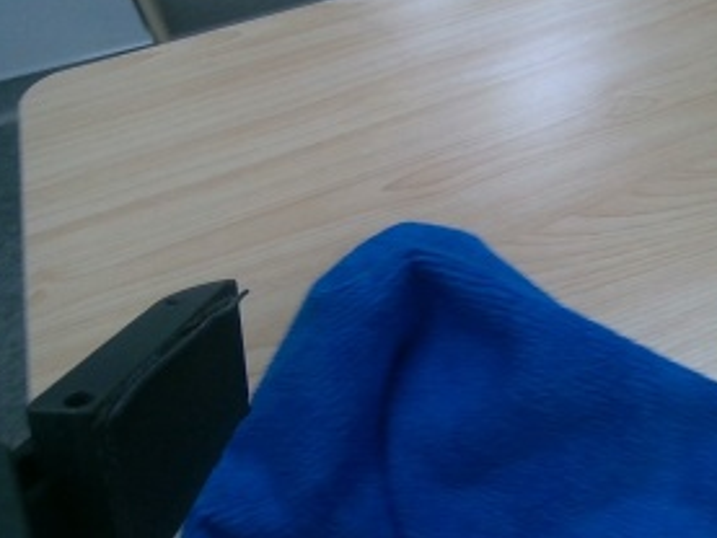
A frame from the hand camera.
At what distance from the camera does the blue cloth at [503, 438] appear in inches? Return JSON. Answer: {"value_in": 7.0}
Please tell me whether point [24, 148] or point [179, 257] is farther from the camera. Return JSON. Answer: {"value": "point [24, 148]"}
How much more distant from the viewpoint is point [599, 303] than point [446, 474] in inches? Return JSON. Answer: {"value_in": 1.4}
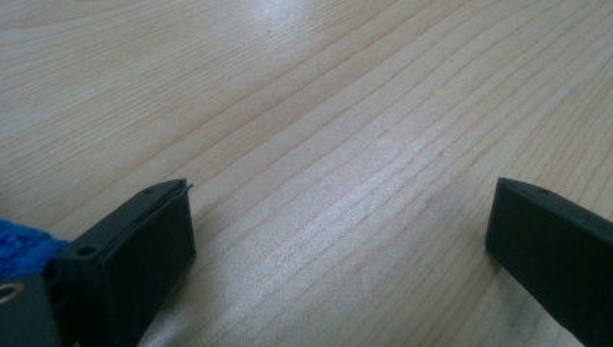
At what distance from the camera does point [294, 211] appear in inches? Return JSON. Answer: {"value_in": 4.0}
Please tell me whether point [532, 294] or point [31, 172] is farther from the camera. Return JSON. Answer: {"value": "point [31, 172]"}
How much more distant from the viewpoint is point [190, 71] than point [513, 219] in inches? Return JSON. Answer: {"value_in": 2.1}
